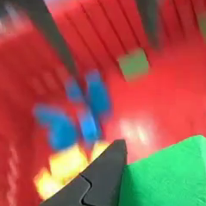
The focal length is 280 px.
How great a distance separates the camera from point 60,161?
0.527 m

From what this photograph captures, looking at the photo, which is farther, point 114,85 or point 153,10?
point 114,85

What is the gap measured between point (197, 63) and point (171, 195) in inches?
20.60

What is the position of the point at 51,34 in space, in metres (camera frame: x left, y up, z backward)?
(0.039, 0.052, -0.221)

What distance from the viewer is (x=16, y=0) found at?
8.08 inches

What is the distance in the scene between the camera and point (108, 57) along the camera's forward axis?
58.2 centimetres

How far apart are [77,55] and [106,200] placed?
520 mm

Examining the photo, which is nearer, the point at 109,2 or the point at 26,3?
the point at 26,3

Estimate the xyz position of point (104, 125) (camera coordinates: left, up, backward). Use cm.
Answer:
(-0.5, -4.5, -56.5)

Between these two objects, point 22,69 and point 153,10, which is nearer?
point 153,10

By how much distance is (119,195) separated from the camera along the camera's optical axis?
0.079 metres

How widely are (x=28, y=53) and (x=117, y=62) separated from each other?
0.178 m

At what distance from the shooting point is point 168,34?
56.9 centimetres

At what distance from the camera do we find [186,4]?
1.708ft

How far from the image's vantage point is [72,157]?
0.523 meters

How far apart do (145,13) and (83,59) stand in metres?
0.356

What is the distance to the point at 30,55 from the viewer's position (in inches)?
21.71
